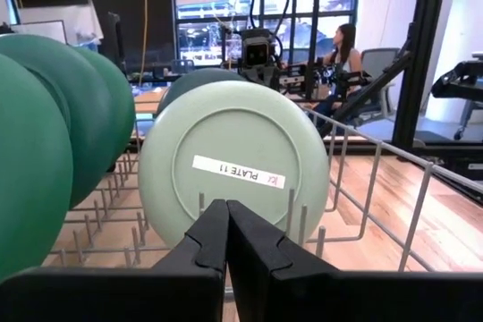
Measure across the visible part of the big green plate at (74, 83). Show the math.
Physical span ≈ 18.7 cm
Edges: (25, 35), (104, 173)
Span in the image = √((104 - 25)² + (173 - 35)²) = 159 px
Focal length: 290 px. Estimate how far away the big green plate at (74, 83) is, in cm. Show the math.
Distance = focal length · physical span / span in the image = 290 · 18.7 / 159 = 34.1 cm
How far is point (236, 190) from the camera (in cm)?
24.8
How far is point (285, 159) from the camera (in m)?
0.248
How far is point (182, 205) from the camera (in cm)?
25.0
